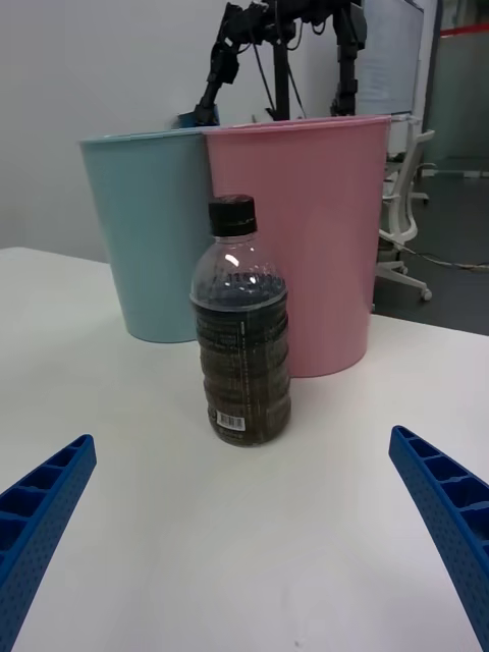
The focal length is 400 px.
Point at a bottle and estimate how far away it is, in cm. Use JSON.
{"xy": [239, 307], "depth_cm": 25.7}
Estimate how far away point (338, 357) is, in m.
0.385
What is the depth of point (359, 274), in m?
0.355
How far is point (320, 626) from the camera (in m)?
0.200
